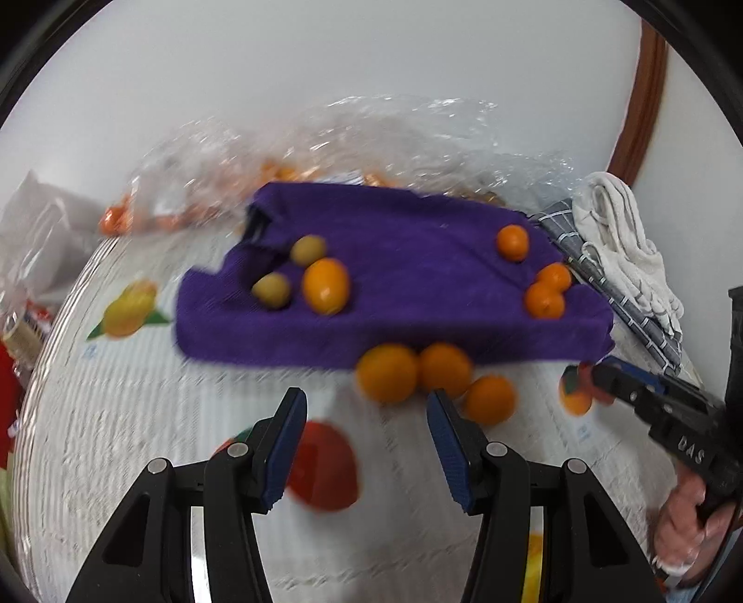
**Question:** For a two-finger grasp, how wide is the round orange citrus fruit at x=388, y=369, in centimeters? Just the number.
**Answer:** 3.4

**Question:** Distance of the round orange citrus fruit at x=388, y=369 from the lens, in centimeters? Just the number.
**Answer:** 15.0

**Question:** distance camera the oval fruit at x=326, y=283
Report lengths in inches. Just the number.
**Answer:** 7.3

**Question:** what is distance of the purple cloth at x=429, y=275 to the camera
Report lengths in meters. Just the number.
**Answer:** 0.249

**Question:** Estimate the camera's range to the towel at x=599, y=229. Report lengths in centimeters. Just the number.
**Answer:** 33.0

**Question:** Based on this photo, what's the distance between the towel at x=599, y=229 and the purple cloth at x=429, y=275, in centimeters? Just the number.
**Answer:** 34.8

